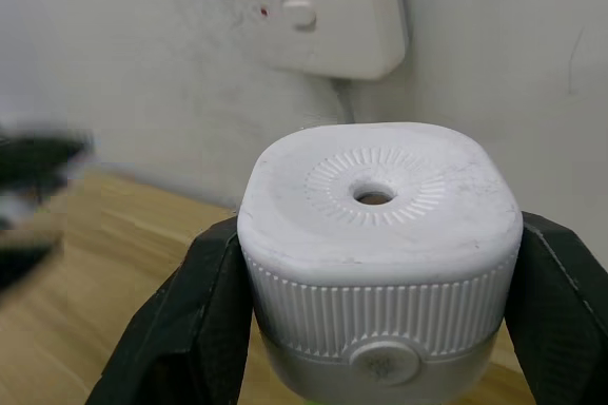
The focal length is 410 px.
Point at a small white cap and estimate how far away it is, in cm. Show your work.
Pixel: (380, 300)
Edge pixels: (249, 268), (514, 261)
Span in the image = sqrt((514 - 249)^2 + (268 - 261)^2) = 265 px
Actual span ≈ 4.7 cm
Depth = focal length * actual span / span in the image = 410 * 4.7 / 265 = 7.3 cm
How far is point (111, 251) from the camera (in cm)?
47.2
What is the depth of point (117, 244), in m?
0.481
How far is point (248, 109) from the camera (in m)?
0.371
